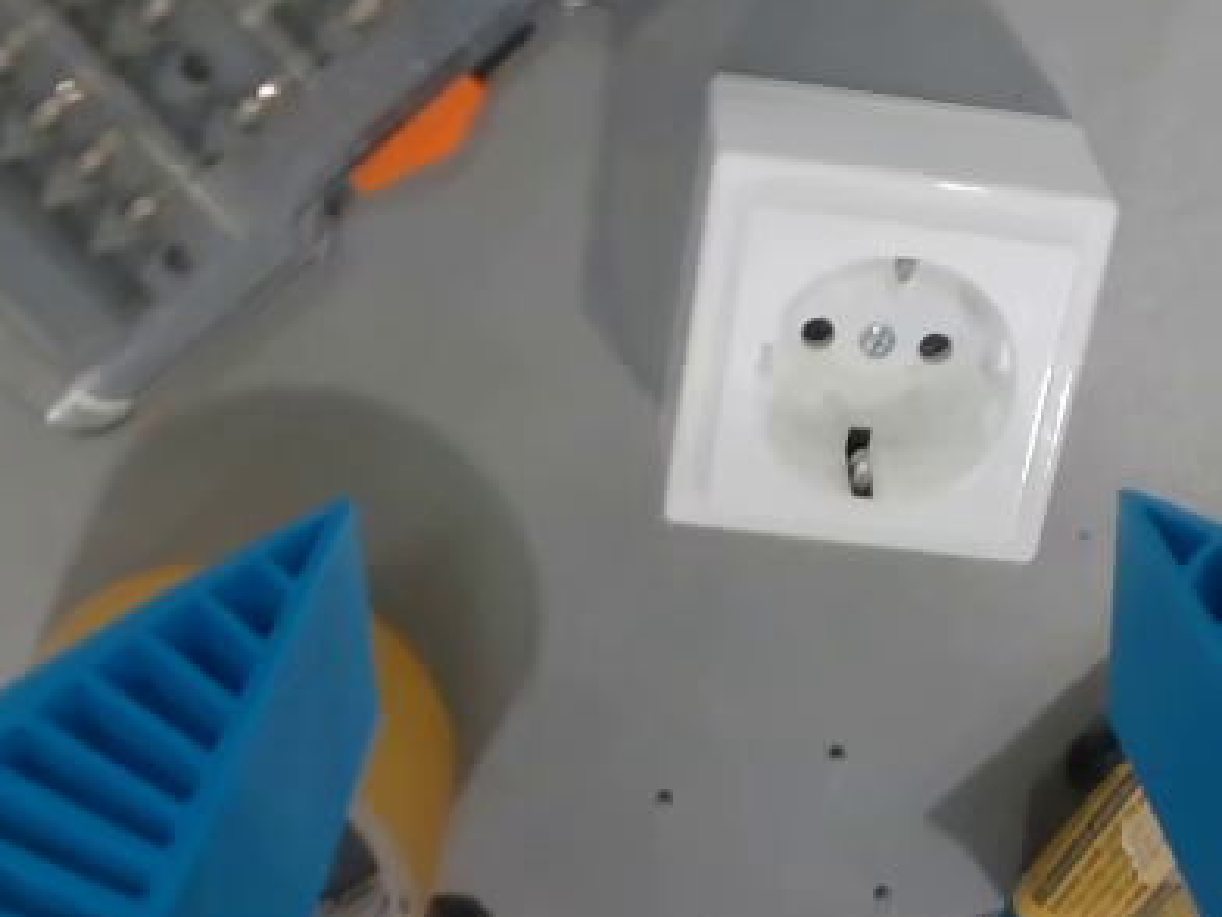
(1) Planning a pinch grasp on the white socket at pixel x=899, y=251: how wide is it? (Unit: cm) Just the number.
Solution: 6.2
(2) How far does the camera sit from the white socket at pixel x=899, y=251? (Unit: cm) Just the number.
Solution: 27.9
